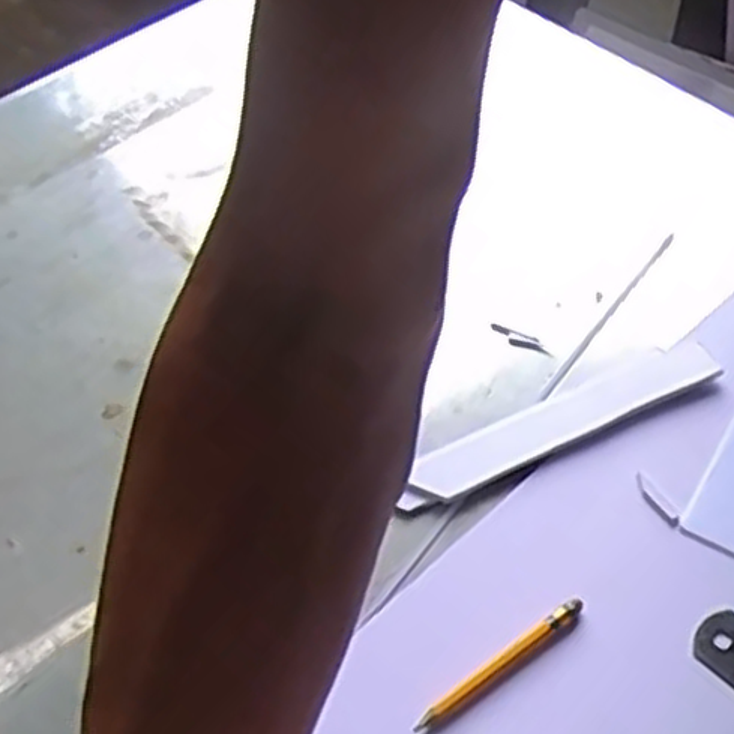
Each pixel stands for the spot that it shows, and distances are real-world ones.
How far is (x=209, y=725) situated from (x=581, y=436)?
28.8cm

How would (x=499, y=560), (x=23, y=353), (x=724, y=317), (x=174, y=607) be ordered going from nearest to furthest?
1. (x=174, y=607)
2. (x=499, y=560)
3. (x=724, y=317)
4. (x=23, y=353)

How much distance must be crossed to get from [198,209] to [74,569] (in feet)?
0.857

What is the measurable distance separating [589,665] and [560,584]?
0.038m

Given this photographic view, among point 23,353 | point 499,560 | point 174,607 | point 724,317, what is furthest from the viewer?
point 23,353

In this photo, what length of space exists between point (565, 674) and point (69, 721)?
223 mm

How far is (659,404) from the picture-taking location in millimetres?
516

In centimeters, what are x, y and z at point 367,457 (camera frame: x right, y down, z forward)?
(0.0, 2.6, 28.7)

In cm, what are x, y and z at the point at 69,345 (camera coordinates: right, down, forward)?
(-18.0, -1.4, 60.3)

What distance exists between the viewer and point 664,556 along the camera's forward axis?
468 millimetres

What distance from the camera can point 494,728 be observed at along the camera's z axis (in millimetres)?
430

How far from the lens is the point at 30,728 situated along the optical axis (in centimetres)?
46.2

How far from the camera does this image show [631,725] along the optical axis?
426mm

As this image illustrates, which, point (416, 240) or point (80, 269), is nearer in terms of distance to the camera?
point (416, 240)

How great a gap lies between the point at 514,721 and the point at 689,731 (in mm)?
74

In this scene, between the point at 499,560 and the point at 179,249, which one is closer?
the point at 499,560

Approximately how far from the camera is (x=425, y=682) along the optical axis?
17.46 inches

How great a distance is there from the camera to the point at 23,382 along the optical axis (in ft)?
1.947

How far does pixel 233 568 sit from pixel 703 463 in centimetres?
30.3

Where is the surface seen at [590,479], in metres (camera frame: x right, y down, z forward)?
(0.113, 0.056, 0.497)

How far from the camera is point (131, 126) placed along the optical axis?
0.735 meters

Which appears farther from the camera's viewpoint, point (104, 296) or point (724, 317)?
point (104, 296)

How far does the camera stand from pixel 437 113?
0.257 meters
